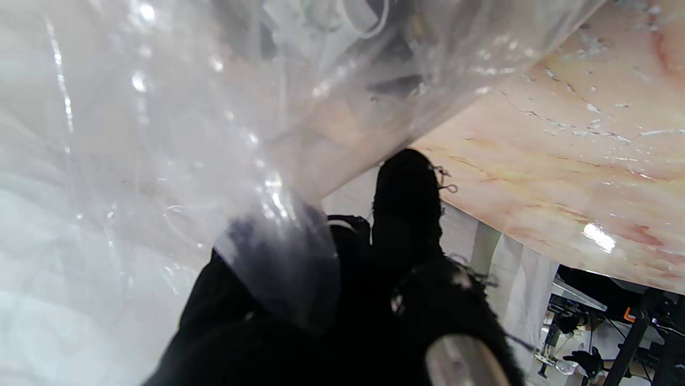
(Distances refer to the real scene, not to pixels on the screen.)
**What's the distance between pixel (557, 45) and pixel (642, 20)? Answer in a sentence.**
The estimated distance from pixel (642, 20) to pixel (557, 45) is 32 mm.

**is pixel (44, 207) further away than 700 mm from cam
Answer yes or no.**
no

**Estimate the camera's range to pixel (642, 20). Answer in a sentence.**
Pixel (642, 20) lies at roughly 114 mm from the camera.

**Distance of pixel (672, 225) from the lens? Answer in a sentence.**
Pixel (672, 225) lies at roughly 254 mm from the camera.

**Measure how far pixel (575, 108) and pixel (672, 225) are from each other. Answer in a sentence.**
A string stretched from pixel (575, 108) to pixel (672, 225) would measure 188 mm.

